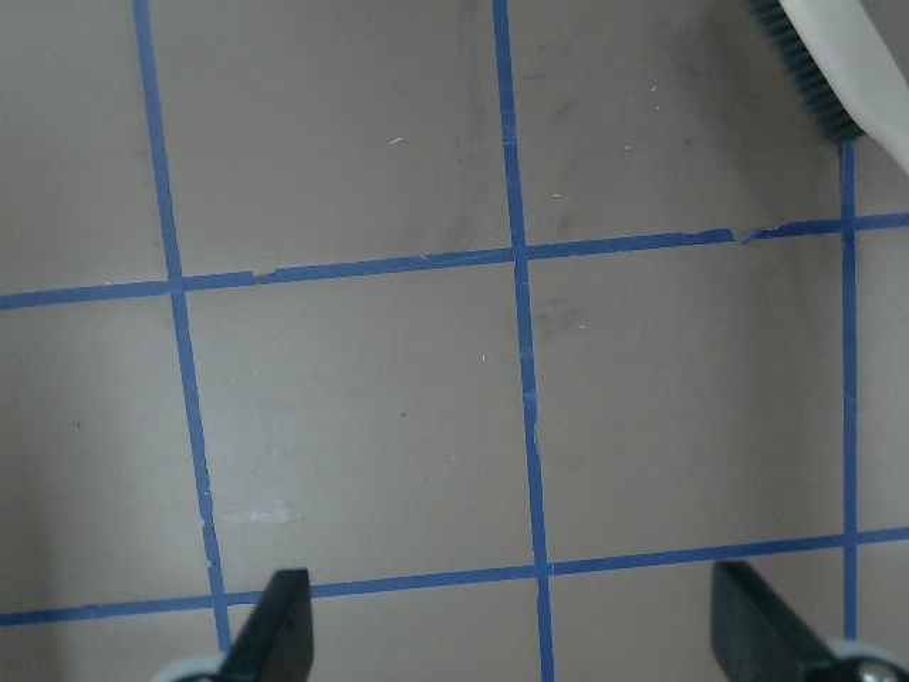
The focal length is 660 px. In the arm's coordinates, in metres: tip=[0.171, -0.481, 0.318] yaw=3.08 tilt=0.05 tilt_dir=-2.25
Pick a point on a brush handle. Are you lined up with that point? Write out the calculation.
Brush handle: pixel (838, 31)
Spot straight below the gripper: (464, 395)
Error right in the picture ≈ 0.233 m
Error up in the picture ≈ 0.229 m
Picture right, in the arm's axes = (cos(yaw), sin(yaw)) = (cos(3.08), sin(3.08)) = (-0.998, 0.062)
Picture up, in the arm's axes = (-sin(yaw), cos(yaw)) = (-0.062, -0.998)
Move = error right · picture right + error up · picture up = 0.233 · (-0.998, 0.062) + 0.229 · (-0.062, -0.998) = (-0.247, -0.214) m
Goal = tip + move = (0.171, -0.481) + (-0.247, -0.214) = (-0.076, -0.695) m
Distance to move = √((-0.247)² + (-0.214)²) = 0.327 m
Lined up (within 0.02 m)? 0.327 ≥ 0.02, so no
